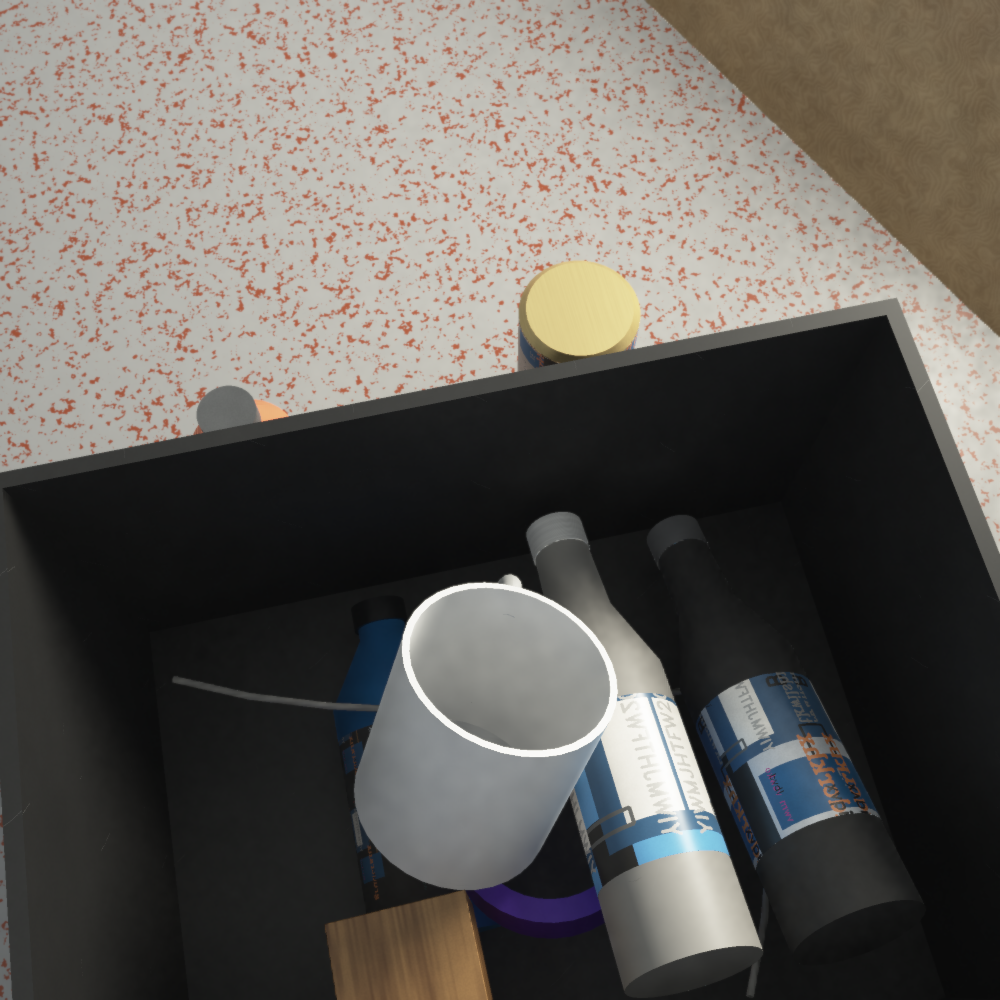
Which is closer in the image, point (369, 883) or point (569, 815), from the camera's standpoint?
point (369, 883)

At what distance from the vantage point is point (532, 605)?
1.707ft

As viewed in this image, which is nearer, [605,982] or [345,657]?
[605,982]

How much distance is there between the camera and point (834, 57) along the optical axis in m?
0.936

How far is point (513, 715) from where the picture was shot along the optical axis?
22.08 inches

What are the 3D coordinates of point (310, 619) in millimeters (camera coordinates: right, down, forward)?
(-111, 70, 692)

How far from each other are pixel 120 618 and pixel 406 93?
435 millimetres

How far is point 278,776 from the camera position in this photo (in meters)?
0.658

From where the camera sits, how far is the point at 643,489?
65.0 cm

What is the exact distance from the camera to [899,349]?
0.512 meters

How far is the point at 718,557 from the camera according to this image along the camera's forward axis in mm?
705

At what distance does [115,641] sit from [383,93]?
0.447 metres

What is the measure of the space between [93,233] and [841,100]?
59.4 centimetres

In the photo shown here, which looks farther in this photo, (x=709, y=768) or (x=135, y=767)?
(x=709, y=768)

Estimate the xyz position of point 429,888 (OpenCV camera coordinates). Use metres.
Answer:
(-0.034, 0.188, 0.571)

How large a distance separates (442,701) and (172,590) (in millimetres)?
174

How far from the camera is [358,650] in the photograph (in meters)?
0.640
